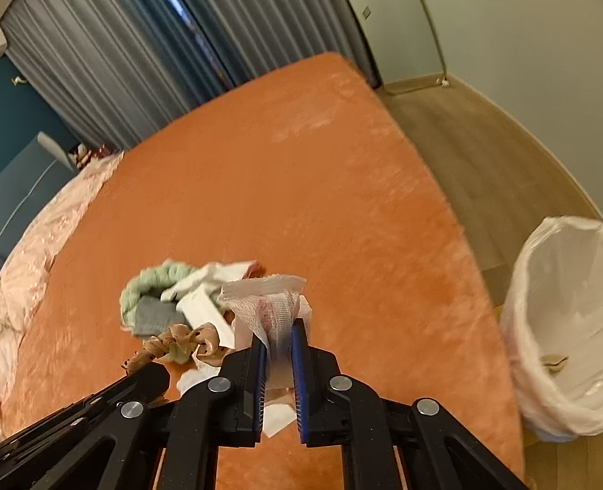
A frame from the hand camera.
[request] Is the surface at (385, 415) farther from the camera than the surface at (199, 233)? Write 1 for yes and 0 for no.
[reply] 0
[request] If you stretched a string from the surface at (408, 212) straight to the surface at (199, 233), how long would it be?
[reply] About 40.8 cm
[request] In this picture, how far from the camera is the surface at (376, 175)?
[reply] About 46.5 cm
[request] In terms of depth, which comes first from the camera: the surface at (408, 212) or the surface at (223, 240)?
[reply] The surface at (408, 212)
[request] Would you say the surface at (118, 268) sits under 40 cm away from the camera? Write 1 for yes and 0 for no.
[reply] 0
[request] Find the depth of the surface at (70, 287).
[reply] About 72.1 cm
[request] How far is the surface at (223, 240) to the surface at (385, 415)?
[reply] About 48.0 cm
